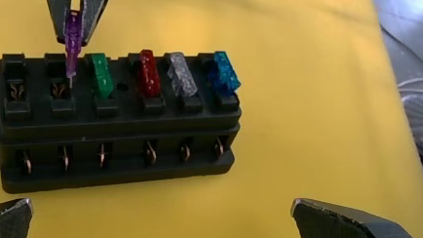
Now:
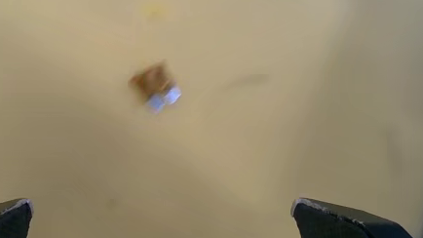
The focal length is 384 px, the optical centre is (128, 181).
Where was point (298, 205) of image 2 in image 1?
on the gripper
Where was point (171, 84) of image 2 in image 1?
out of view
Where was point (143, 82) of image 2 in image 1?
out of view
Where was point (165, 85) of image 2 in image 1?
out of view
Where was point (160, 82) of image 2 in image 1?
out of view
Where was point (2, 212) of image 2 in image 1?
on the gripper
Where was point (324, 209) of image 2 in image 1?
on the gripper
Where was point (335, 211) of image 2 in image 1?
on the gripper
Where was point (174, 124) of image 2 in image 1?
out of view
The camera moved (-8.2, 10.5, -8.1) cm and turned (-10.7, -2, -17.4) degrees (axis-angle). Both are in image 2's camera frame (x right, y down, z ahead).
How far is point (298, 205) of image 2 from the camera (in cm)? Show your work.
Match in image 1: it moves with the camera, so can't triangulate
Depth by eye ≈ 9.7 cm
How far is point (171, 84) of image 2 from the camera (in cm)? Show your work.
Match in image 1: out of view, so can't triangulate
Depth by eye ≈ 18.4 cm
